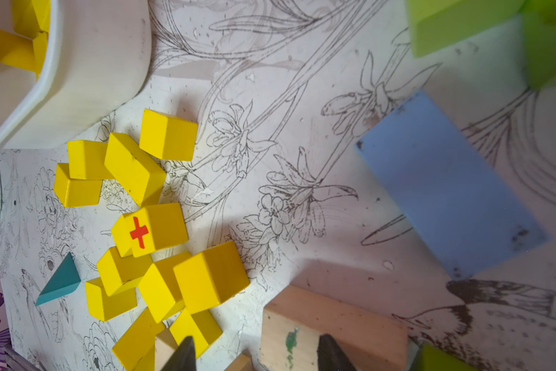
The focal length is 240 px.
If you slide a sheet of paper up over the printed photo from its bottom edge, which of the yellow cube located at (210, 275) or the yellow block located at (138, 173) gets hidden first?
The yellow cube
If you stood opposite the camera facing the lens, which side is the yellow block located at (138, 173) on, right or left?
Right
